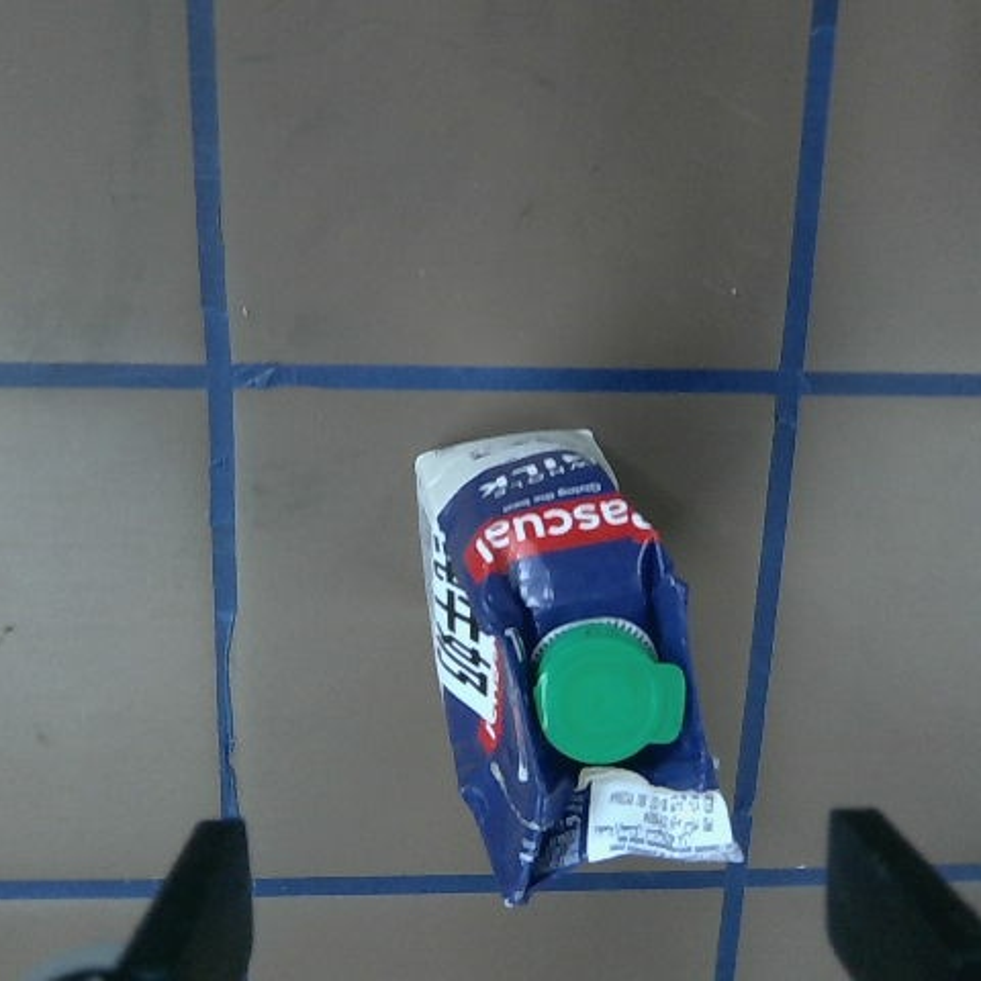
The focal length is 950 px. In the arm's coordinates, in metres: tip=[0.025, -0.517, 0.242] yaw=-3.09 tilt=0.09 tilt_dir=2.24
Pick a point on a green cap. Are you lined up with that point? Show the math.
Green cap: at (610, 699)
Spot straight below the gripper: (499, 691)
Gap right in the picture ≈ 0.025 m
Gap up in the picture ≈ -0.002 m
Picture right, in the arm's axes = (cos(yaw), sin(yaw)) = (cos(-3.09), sin(-3.09)) = (-0.999, -0.052)
Picture up, in the arm's axes = (-sin(yaw), cos(yaw)) = (0.052, -0.999)
Move = gap right × picture right + gap up × picture up = 0.025 × (-0.999, -0.052) + (-0.002) × (0.052, -0.999) = (-0.025, 0.001) m
Goal = tip + move = (0.025, -0.517) + (-0.025, 0.001) = (0.000, -0.516) m
Length of the move = √((-0.025)² + 0.001²) = 0.025 m
Lined up (within 0.02 m)? 0.025 ≥ 0.02, so no
